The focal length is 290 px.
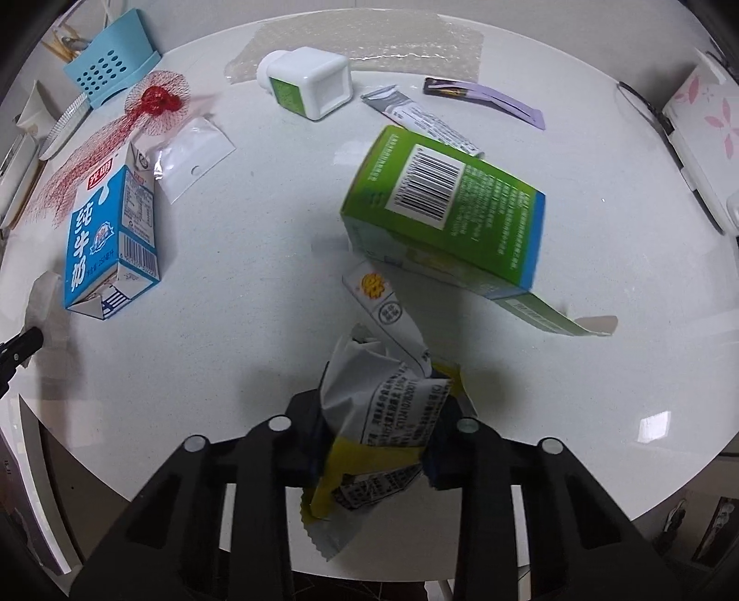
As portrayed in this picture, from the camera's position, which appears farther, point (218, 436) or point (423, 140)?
point (218, 436)

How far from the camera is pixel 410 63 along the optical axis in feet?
0.60

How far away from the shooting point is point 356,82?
0.575 feet

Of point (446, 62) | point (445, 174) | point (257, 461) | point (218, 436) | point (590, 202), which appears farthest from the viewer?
point (446, 62)

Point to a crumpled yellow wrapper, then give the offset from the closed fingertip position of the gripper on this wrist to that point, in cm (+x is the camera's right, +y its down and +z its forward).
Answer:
[383,416], offset (0.1, -0.4, -5.2)

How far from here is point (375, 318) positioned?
97 millimetres

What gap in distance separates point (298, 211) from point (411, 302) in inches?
3.12

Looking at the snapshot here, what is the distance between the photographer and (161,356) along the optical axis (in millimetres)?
129

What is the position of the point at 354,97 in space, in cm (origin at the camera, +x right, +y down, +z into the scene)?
(-1.5, -14.9, 17.0)

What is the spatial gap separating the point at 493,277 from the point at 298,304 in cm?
9.1

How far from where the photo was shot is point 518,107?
0.17 metres

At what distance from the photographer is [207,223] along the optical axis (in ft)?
0.48

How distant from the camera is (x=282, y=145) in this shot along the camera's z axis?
0.16 metres

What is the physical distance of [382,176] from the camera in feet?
0.32

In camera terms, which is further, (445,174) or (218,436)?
(218,436)

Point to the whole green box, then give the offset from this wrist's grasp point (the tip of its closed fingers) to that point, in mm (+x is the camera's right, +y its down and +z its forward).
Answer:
(443, 208), offset (23, -70, -34)

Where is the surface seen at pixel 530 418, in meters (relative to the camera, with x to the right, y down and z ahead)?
(0.080, 0.061, 0.124)

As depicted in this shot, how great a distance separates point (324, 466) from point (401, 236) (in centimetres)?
7.8
